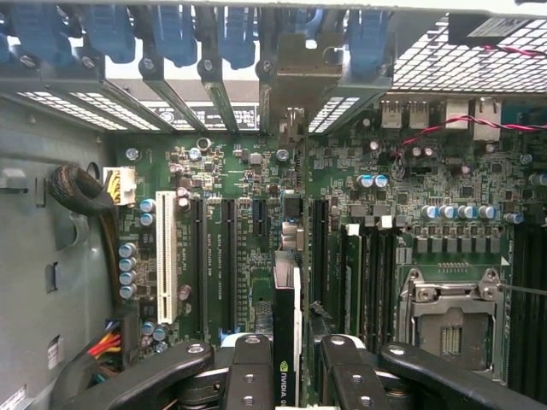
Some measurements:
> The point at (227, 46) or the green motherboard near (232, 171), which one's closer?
The point at (227, 46).
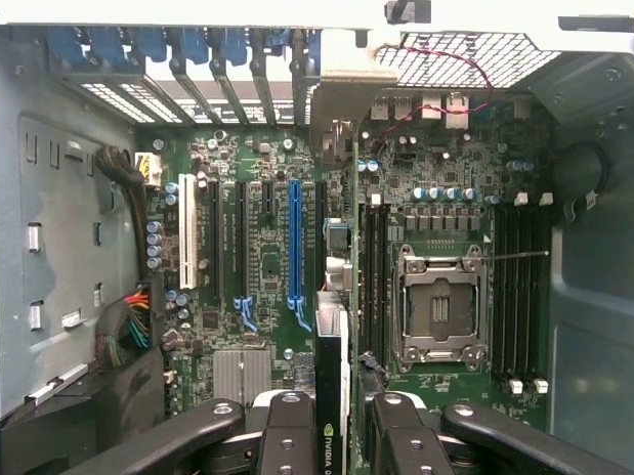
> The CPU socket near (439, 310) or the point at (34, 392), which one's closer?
The point at (34, 392).
